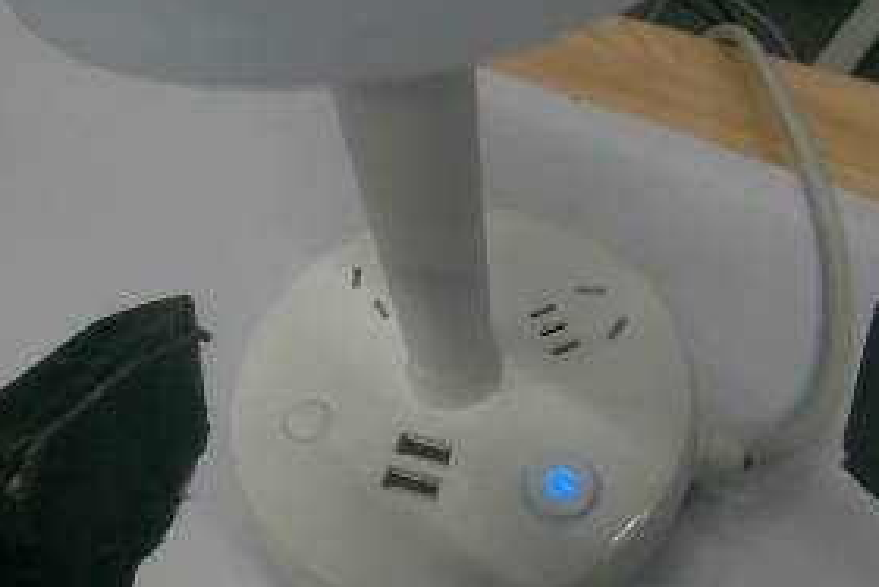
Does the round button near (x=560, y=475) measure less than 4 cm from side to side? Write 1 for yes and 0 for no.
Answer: 1
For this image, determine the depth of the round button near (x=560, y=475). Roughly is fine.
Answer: 15 cm
